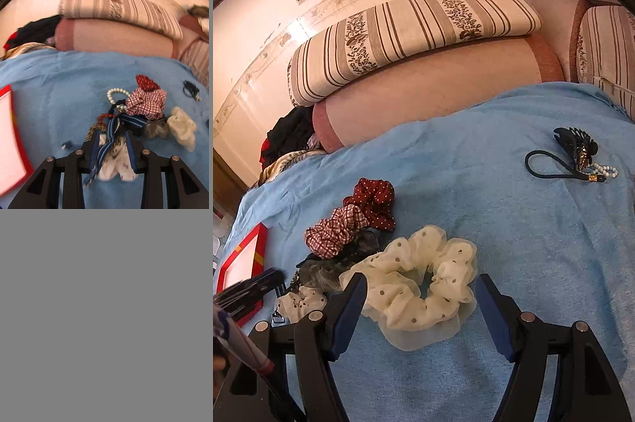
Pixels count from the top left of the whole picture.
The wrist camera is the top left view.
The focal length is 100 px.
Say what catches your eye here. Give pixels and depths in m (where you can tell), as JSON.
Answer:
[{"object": "blue striped ribbon", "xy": [104, 149], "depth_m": 0.133}, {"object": "red tray", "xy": [15, 122]}, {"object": "grey scrunchie", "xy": [156, 128], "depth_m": 0.139}, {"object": "white spotted scrunchie", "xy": [115, 162], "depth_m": 0.116}, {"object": "red check scrunchie", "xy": [147, 103], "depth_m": 0.155}, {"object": "pearl bracelet", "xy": [116, 96]}]

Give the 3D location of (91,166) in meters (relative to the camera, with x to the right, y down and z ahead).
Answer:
(-0.011, 0.048, 0.065)

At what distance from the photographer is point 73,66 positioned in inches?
11.86

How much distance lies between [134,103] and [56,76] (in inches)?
8.99

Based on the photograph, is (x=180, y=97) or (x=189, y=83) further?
(x=189, y=83)

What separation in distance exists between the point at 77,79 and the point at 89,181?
244 mm

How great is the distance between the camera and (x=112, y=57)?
387 mm

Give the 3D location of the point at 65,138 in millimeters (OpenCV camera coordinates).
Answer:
(-70, 59, 160)

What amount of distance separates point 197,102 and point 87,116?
434 mm

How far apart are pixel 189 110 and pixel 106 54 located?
40.9 centimetres

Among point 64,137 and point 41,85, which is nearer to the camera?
point 64,137

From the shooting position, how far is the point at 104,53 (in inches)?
16.37

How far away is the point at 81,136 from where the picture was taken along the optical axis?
0.547 ft

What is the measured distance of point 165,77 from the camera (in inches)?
13.93

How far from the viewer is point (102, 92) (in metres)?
0.240

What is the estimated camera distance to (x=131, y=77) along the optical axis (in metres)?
0.303

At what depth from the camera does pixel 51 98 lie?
208 millimetres

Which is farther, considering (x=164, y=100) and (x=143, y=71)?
(x=143, y=71)
